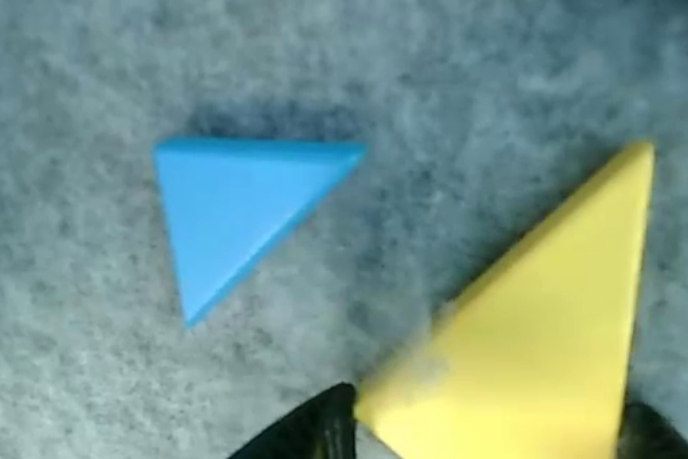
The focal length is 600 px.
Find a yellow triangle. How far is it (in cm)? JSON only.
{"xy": [503, 410], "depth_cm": 10.9}
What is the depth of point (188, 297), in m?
0.108
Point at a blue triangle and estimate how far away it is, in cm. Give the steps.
Location: (235, 195)
Edge pixels: (179, 138), (278, 239)
Size in the image = √((278 − 179)² + (239 − 138)²) = 141 px
Actual size ≈ 2.2 cm
Distance from the camera = focal length × actual size ÷ size in the image = 600 × 2.2 ÷ 141 = 9.4 cm
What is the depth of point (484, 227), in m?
0.104
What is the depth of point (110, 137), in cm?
10.6
